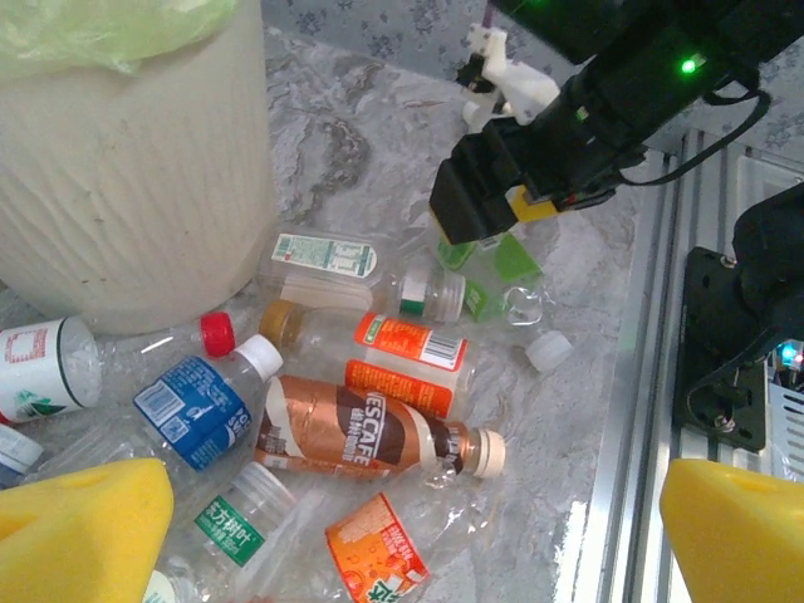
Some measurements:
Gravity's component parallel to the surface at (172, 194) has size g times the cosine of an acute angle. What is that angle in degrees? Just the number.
4
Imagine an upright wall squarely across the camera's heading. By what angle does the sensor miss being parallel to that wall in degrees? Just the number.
56
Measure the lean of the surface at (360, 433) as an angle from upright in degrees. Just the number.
66
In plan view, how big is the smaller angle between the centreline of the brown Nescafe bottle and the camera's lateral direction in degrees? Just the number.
4
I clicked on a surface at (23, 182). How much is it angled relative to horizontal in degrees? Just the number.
84
